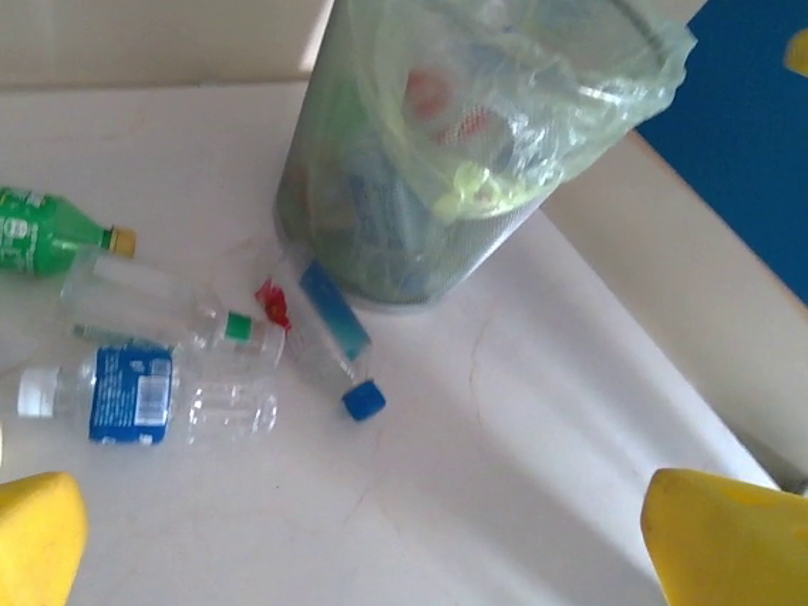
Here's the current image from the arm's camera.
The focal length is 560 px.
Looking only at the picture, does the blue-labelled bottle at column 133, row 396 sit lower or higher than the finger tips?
In the picture, the blue-labelled bottle at column 133, row 396 appears higher than the finger tips.
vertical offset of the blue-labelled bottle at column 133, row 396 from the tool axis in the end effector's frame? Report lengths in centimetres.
Shift 13.6 centimeters down.
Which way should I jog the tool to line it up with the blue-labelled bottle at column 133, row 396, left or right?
Looks like left.
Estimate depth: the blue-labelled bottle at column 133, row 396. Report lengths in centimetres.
34.6 centimeters.
